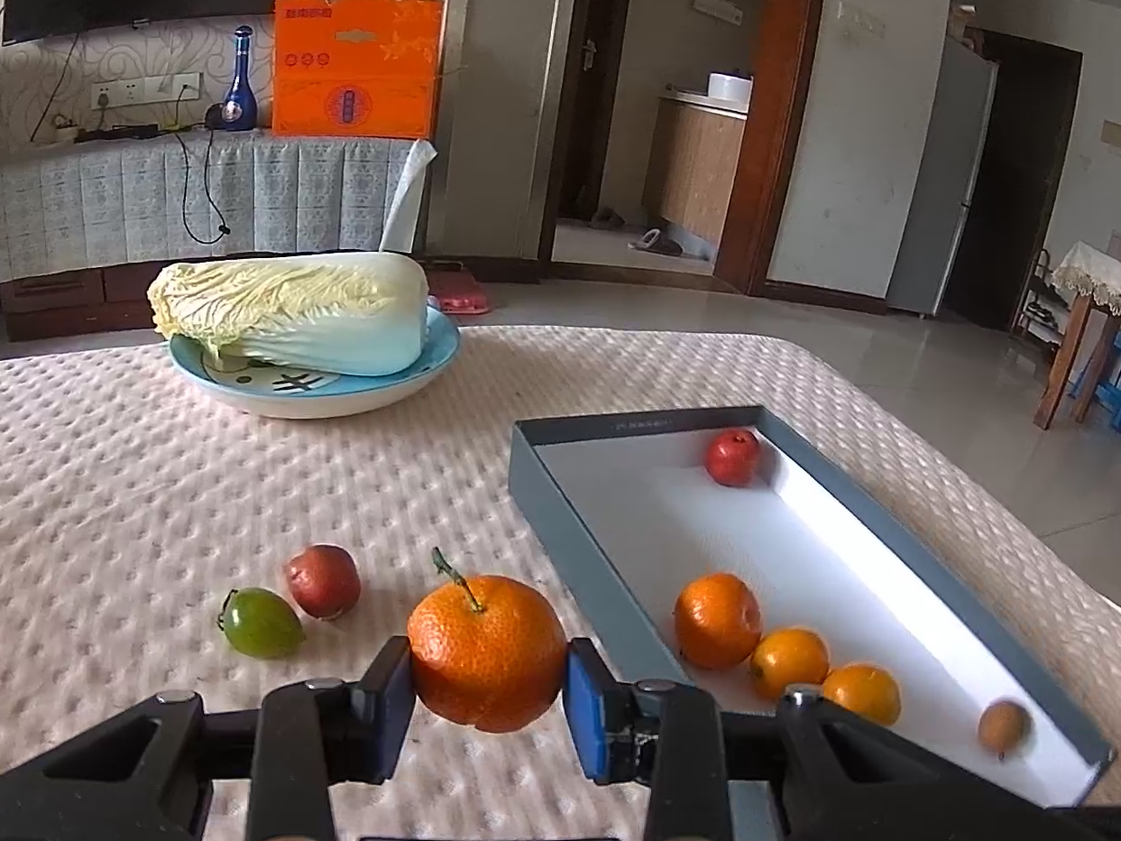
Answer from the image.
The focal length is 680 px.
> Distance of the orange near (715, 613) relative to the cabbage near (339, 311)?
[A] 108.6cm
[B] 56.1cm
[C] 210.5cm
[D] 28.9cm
D
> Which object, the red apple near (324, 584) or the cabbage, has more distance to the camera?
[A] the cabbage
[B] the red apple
A
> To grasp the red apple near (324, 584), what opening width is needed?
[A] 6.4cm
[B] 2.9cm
B
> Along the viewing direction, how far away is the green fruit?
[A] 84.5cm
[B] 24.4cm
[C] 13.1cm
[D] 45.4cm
B
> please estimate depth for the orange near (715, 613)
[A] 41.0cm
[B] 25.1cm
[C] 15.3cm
B
